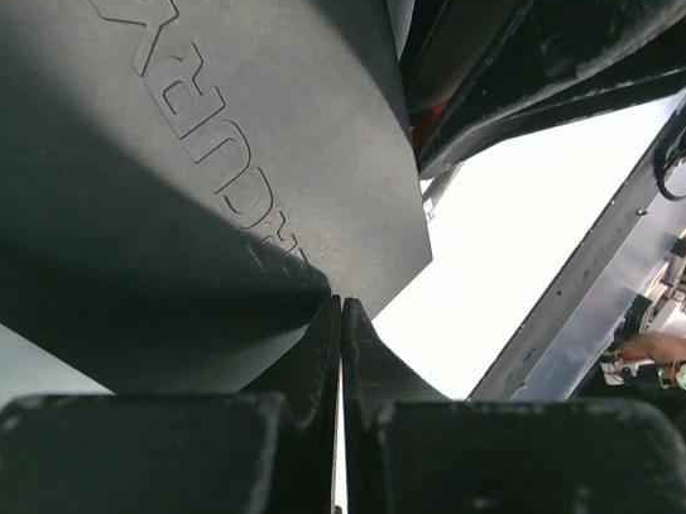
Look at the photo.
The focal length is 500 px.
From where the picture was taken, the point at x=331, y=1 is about 0.099 m away.
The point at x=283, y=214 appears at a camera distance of 0.120 m.
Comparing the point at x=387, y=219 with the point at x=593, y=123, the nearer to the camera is the point at x=387, y=219.
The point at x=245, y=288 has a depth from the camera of 0.123 m.
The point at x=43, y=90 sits 0.071 m from the camera.
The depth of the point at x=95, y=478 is 0.031 m.
